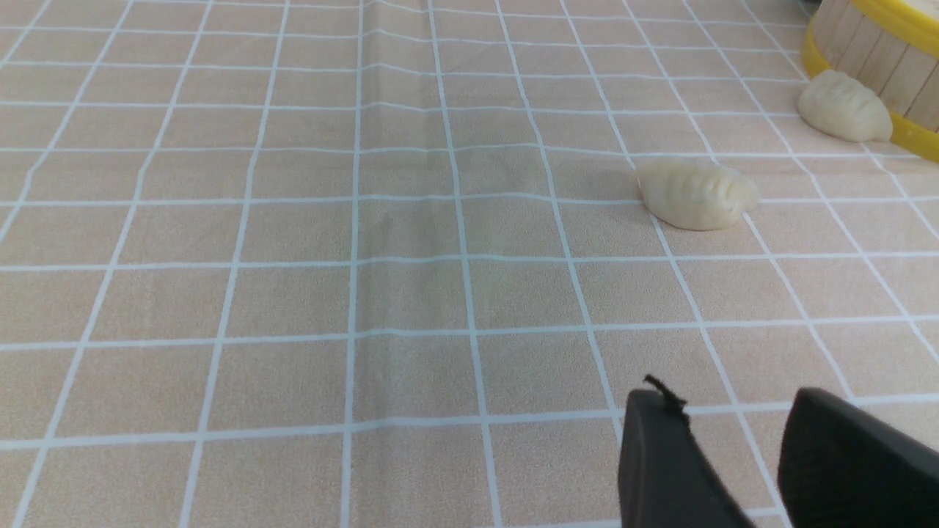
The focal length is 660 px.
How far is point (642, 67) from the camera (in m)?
0.425
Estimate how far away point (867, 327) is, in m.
0.285
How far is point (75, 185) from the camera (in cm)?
30.3
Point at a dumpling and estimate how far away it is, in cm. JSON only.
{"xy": [842, 111], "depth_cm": 37.9}
